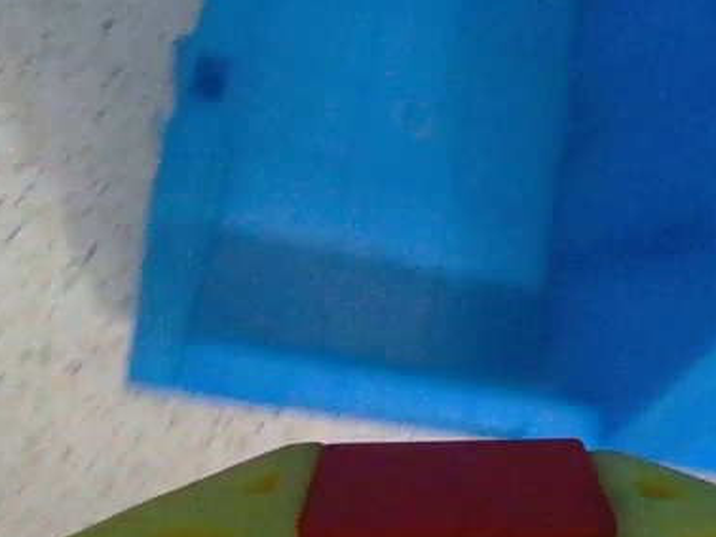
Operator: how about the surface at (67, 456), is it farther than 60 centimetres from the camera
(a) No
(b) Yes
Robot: a
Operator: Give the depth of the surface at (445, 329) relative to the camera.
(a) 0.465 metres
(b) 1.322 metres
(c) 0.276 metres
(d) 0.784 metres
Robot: c
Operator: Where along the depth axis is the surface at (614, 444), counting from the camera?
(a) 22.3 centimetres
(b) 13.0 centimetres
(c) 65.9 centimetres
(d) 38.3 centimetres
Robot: a
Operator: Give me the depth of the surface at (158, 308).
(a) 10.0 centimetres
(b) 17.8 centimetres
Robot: b
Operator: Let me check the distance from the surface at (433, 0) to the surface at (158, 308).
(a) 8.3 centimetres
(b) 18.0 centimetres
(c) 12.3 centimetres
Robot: b
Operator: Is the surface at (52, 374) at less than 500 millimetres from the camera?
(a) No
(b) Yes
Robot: b
